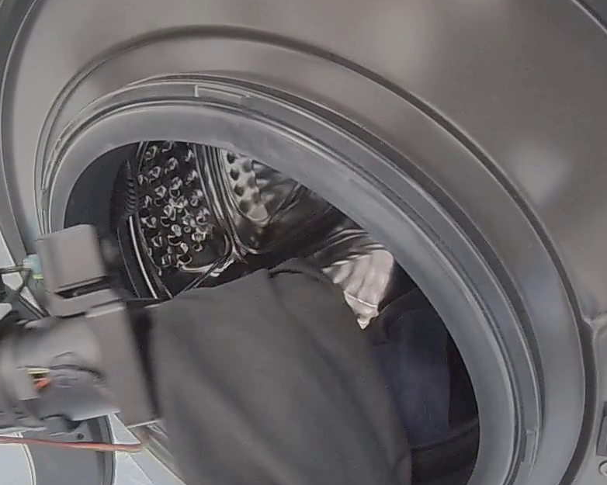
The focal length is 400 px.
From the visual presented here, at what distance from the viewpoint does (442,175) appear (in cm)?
11.4

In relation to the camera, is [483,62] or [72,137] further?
[72,137]

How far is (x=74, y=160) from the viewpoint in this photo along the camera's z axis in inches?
7.21

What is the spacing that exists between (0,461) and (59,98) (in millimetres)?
346

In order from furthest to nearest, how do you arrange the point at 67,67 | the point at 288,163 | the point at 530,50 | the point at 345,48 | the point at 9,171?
the point at 9,171
the point at 67,67
the point at 288,163
the point at 345,48
the point at 530,50

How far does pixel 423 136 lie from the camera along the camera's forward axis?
112 millimetres

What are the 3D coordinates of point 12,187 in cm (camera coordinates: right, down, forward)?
(-20.6, -4.7, 24.3)

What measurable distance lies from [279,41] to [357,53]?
0.024 m

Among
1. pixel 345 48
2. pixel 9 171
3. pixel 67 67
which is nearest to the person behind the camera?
pixel 345 48

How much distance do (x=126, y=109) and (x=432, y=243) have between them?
12.5cm

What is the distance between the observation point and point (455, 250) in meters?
0.118

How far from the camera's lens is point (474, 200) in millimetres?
113

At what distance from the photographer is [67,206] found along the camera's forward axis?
211 millimetres

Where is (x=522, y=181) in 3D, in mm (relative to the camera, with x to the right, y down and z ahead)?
(58, -17, 104)

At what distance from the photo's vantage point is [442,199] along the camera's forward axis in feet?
0.380

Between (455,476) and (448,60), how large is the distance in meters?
0.230

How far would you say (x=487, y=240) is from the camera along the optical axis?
0.116m

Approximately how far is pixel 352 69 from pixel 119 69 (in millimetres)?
96

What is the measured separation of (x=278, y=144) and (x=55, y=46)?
123 mm

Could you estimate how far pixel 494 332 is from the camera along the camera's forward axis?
123 millimetres

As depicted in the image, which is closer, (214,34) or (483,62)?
(483,62)

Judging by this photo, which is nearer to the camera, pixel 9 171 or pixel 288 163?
pixel 288 163

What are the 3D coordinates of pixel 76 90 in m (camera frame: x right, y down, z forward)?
(-0.102, -0.075, 0.165)
